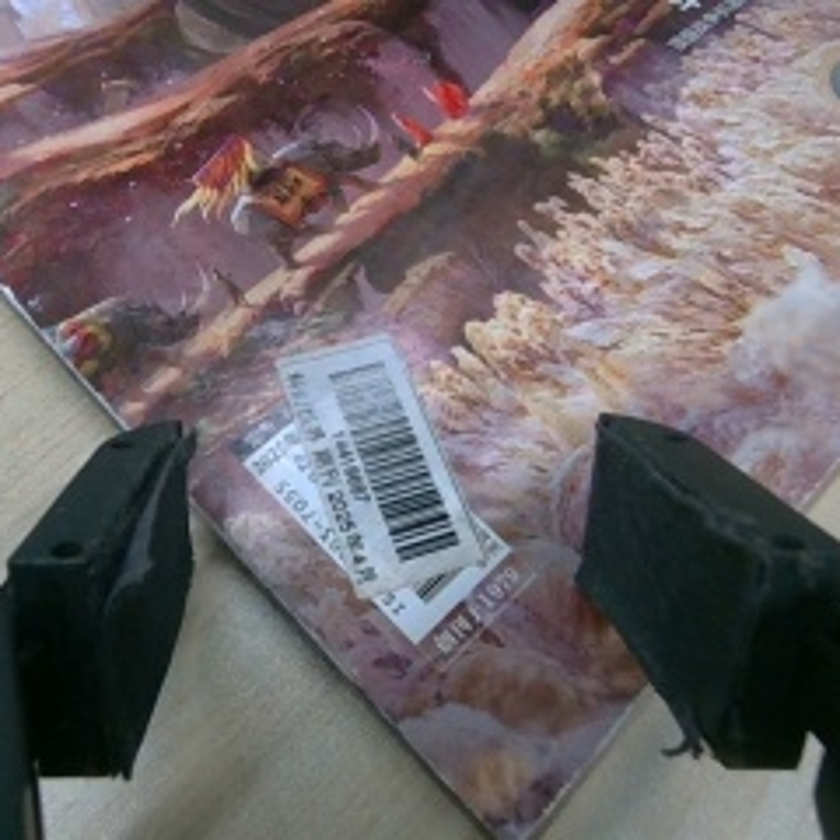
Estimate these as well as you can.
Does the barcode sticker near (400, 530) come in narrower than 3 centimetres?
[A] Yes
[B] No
[A]
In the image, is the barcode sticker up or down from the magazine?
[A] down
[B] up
[A]
